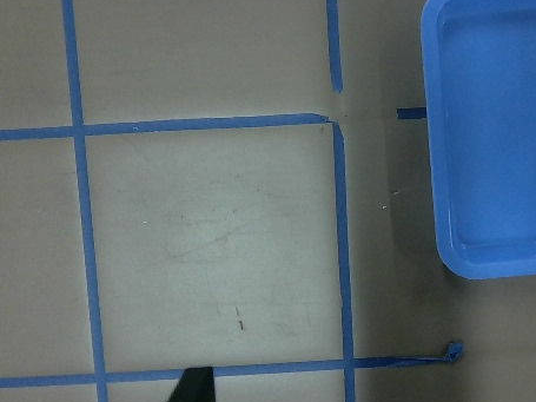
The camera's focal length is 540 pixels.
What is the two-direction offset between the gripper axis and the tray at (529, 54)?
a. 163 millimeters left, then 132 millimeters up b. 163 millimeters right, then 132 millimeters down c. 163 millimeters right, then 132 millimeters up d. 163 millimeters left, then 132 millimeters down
c.
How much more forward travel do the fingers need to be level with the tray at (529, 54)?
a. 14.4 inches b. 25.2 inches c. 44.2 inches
a.
